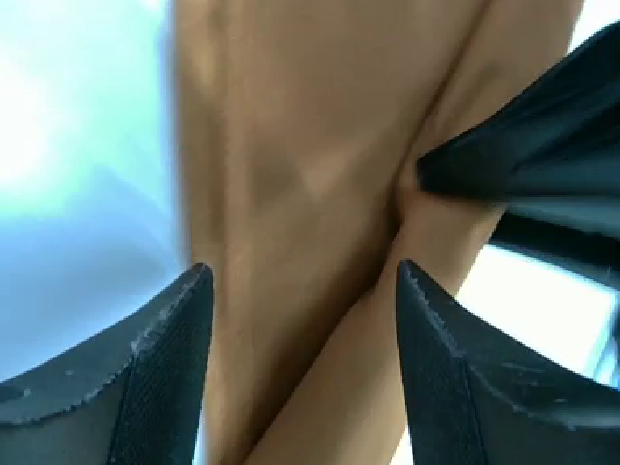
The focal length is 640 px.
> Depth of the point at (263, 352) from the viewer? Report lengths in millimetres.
Approx. 180 millimetres
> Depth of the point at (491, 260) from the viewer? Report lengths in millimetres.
Approx. 273 millimetres
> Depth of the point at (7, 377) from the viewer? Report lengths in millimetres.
Approx. 128 millimetres
